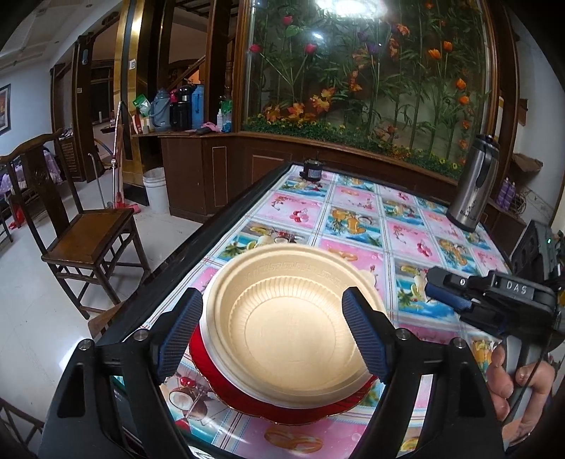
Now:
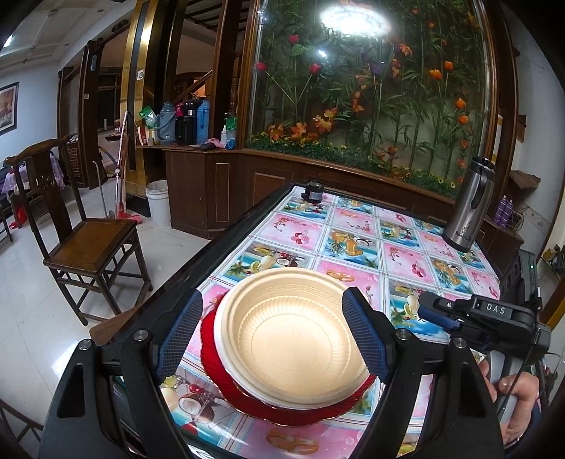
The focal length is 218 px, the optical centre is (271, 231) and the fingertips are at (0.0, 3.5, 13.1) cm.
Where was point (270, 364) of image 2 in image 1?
[266, 354]
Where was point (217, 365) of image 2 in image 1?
[204, 356]
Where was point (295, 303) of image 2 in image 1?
[294, 284]
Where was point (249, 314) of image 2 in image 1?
[241, 298]
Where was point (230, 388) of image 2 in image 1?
[220, 382]
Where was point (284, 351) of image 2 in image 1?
[282, 338]
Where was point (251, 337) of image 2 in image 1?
[244, 323]
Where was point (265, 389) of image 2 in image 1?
[258, 386]
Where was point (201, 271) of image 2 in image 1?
[194, 254]
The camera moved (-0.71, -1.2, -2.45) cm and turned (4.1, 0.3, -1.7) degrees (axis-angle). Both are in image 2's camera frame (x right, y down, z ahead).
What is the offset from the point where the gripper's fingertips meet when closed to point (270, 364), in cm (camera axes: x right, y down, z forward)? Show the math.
In image 1: (266, 354)
Lens distortion: too large to triangulate
Depth ≈ 16.1 cm
Right of the camera ≈ -0.1 cm
Down from the camera ≈ 11.4 cm
From the fingertips = (right, down, depth) − fingertips = (-0.1, 11.4, 16.1) − (0.0, 3.5, 13.1) = (-0.1, 7.9, 3.0) cm
If I closed now, would that point be between the fingertips? no
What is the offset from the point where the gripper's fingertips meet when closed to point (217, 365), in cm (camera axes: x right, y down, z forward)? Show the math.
In image 1: (204, 356)
Lens distortion: too large to triangulate
Depth ≈ 17.9 cm
Right of the camera ≈ -5.3 cm
Down from the camera ≈ 13.1 cm
From the fingertips = (right, down, depth) − fingertips = (-5.3, 13.1, 17.9) − (0.0, 3.5, 13.1) = (-5.3, 9.6, 4.8) cm
If I closed now, would that point be between the fingertips? no
